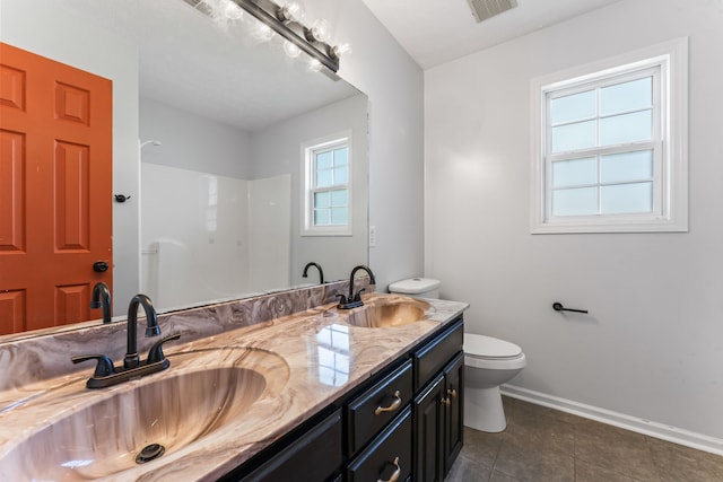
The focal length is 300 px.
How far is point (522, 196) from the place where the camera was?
2.16 metres

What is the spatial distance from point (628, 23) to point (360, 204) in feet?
6.46

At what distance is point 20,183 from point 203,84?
62 cm

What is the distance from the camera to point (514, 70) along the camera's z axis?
217cm

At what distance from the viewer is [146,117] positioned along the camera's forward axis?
3.01ft

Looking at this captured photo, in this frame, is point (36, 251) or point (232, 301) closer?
point (36, 251)

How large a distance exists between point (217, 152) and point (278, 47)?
612 mm

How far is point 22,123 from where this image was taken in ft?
2.29

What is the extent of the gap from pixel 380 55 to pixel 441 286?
1791 mm

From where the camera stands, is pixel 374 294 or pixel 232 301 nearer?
pixel 232 301

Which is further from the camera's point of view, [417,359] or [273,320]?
[273,320]

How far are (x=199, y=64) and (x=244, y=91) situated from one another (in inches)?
7.6

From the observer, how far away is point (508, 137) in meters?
2.20

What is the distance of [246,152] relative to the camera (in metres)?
1.23

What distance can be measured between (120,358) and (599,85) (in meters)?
2.87

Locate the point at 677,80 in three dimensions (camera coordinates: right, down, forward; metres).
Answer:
(1.79, -0.91, 1.69)

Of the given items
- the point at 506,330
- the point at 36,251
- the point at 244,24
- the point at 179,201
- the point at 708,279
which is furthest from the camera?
the point at 506,330

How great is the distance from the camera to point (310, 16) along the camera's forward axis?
1.47 meters

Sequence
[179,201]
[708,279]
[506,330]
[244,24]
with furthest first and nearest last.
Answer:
[506,330] → [708,279] → [244,24] → [179,201]

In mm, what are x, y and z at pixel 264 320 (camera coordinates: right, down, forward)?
(-402, 329, 1238)

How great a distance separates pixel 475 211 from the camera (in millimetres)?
2352

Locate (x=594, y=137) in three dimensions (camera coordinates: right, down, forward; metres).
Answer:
(1.56, -0.70, 2.00)

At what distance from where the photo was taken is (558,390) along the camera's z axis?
2051 mm
